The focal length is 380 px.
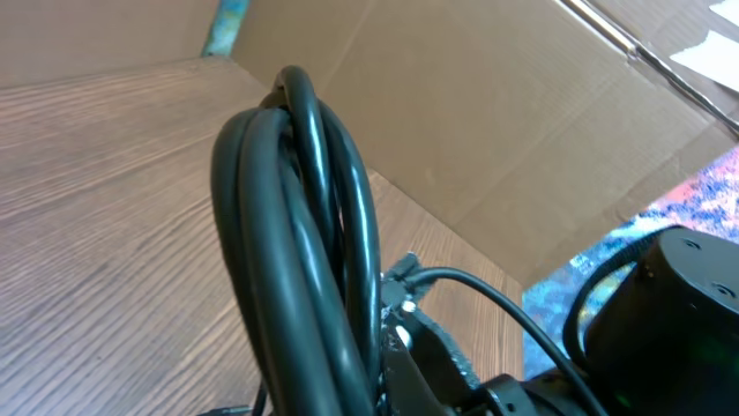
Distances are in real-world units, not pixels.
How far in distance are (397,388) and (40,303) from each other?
39.2 cm

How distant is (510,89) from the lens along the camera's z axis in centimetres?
62.3

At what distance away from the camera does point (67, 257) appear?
357 mm

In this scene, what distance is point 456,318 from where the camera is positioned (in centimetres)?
60.6

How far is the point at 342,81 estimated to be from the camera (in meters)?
0.72

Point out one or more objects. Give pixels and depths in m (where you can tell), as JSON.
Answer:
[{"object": "cables", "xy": [303, 244]}, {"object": "cardboard wall", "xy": [485, 138], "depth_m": 0.675}]

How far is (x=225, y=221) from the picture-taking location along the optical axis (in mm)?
64

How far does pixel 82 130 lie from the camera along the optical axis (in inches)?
18.24

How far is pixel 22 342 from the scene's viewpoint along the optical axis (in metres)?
0.30

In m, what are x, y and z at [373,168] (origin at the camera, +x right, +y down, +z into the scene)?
(0.006, -0.084, 0.781)

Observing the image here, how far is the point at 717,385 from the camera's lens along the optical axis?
126 mm

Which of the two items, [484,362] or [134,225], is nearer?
[134,225]

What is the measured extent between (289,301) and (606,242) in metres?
0.79

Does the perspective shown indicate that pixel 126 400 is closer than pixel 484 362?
Yes

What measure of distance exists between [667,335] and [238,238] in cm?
14.8

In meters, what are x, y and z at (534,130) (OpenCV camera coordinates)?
(0.280, -0.134, 0.640)

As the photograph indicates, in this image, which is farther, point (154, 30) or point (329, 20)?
point (329, 20)

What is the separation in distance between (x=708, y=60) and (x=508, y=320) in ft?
1.62
